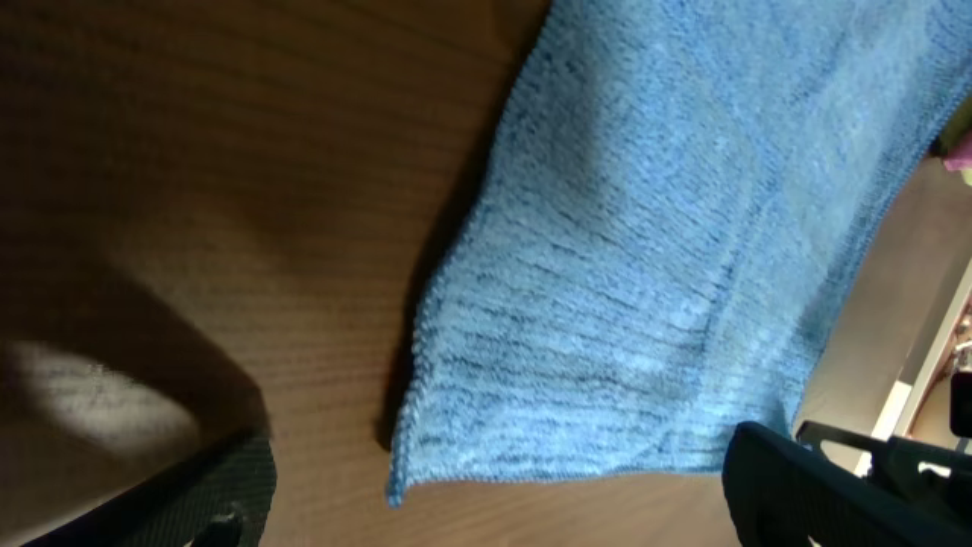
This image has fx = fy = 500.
1. I need to line up with the fuzzy blue cloth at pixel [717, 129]. How far sideways (inches)? Answer in a sentence.
The TCP must translate sideways to align with the fuzzy blue cloth, by 3.2in right.
2. wrist cam: the fuzzy blue cloth above or below the jaws' center line, how far
Report lengths in inches. Answer in a sentence.
Seen from the wrist camera, the fuzzy blue cloth sits off the gripper axis vertically, at 1.6in up.
3. Project the fingertip-to-fuzzy blue cloth vector onto the approach axis: how long is it (inches)? Answer in a sentence.
The fingertips would draw level with the fuzzy blue cloth after a forward move of 4.2in.
